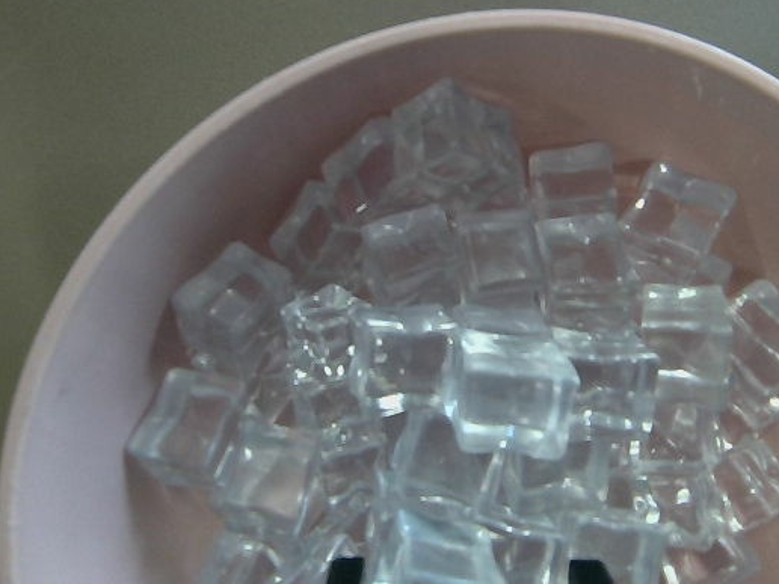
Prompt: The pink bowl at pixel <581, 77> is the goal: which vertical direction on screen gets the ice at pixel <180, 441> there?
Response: up

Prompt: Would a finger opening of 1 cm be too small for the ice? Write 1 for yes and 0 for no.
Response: 1

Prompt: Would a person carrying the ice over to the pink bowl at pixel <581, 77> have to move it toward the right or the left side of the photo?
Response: right

